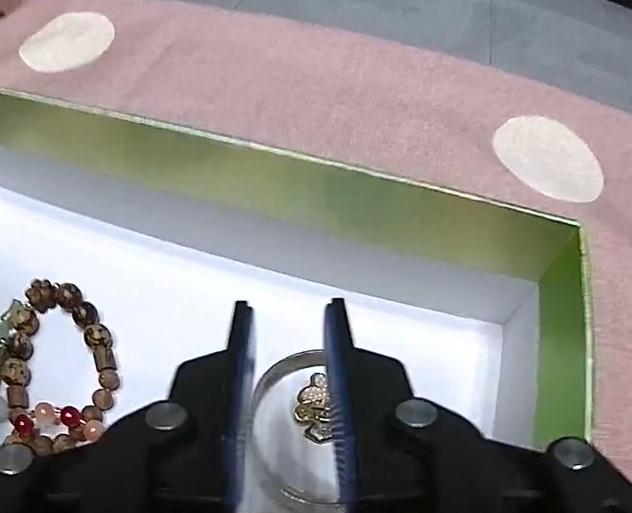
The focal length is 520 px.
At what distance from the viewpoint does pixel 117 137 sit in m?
0.18

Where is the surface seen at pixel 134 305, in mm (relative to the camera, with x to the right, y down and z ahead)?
(-76, 22, 209)

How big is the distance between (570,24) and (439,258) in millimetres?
1438

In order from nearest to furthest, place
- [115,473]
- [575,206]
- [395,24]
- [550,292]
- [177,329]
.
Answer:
[115,473] < [550,292] < [177,329] < [575,206] < [395,24]

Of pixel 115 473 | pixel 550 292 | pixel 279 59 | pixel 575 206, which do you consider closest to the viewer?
pixel 115 473

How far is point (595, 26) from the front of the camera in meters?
1.27

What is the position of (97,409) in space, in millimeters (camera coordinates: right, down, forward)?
(-82, 61, 179)

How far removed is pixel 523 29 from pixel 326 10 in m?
0.54

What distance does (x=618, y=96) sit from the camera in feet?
3.63

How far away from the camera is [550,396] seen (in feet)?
0.48

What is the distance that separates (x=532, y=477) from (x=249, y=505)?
0.412 feet

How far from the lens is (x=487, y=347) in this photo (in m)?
0.21

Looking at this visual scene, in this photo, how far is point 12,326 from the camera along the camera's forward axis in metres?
0.19

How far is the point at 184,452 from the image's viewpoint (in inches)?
3.02

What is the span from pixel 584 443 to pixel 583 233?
101mm

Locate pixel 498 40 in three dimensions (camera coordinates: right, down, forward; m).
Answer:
(0.470, -0.533, 1.170)

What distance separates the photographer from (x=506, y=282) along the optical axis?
0.618 feet

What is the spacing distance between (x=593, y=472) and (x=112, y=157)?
18.4 centimetres

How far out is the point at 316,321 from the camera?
0.21 metres

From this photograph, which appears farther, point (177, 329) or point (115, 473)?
point (177, 329)

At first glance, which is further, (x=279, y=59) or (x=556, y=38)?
(x=556, y=38)

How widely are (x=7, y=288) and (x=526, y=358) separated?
0.718 ft

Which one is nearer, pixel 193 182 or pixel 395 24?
pixel 193 182
